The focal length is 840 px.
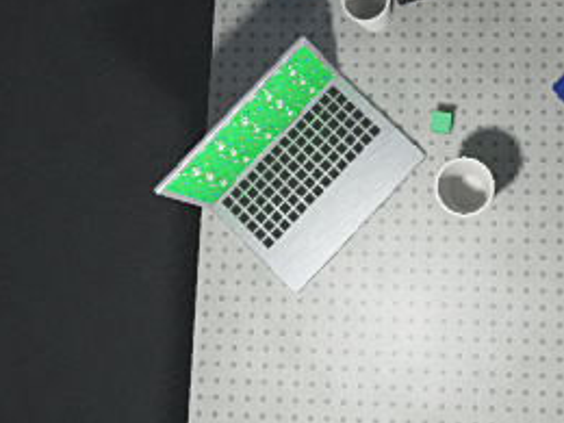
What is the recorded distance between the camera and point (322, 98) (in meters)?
1.38

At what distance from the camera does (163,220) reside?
2.15 m

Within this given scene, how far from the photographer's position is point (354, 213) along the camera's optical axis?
1358 mm

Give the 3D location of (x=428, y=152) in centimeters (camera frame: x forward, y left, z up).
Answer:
(134.4, -23.4, 9.3)

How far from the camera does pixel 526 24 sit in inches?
51.68

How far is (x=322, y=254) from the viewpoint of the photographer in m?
1.37

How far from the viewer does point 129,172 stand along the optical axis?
2180mm

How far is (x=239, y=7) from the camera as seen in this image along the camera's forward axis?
4.727ft

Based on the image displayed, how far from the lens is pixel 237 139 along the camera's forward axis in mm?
1297

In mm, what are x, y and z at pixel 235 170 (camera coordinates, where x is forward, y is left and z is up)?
(1375, 72, 66)

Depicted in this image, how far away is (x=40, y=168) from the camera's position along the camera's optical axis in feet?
7.35
